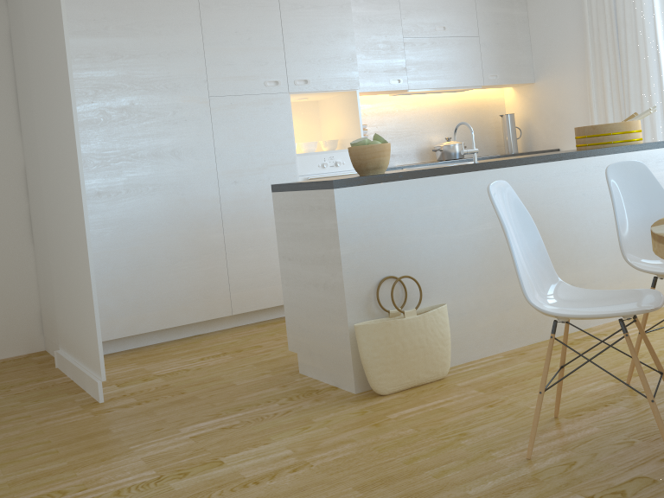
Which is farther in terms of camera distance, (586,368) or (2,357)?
(2,357)

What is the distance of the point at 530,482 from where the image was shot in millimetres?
2411

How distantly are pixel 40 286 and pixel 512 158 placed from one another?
3078 mm

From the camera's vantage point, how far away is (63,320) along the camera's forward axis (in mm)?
4325

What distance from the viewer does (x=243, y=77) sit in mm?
5063

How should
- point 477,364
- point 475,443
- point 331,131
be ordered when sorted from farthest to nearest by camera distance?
point 331,131
point 477,364
point 475,443

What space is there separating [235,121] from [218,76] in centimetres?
32

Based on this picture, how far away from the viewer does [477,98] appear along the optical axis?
6922 millimetres

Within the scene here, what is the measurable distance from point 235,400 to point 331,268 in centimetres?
74

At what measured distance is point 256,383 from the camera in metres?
3.78

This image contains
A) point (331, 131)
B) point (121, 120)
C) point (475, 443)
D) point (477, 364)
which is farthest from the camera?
point (331, 131)

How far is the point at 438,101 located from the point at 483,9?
34.2 inches

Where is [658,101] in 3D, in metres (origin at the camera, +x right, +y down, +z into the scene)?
(2.42, -1.10, 5.71)

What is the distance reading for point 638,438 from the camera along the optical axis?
2.67 m

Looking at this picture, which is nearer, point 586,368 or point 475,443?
point 475,443

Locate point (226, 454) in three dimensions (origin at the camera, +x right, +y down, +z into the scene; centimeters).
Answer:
(-39, 75, 288)

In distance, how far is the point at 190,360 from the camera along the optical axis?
440cm

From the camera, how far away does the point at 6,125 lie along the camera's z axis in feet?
15.9

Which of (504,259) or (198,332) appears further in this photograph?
(198,332)

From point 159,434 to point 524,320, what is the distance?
1.90 metres

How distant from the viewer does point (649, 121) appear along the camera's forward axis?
18.9 ft

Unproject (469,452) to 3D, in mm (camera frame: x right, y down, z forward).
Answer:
(461, 683, 2688)

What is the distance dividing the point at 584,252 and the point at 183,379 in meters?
2.23
